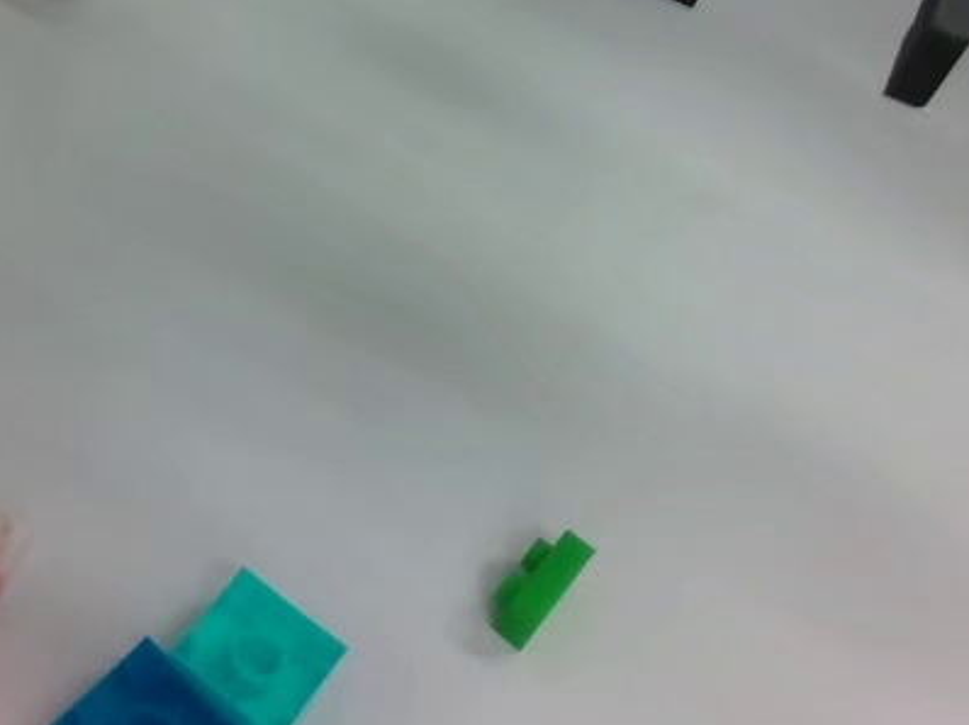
To fit around the blue block at column 261, row 658, the fingers should spread 1.2 in.
The z-distance from the camera to the blue block at column 261, row 658 is 13.5 in.
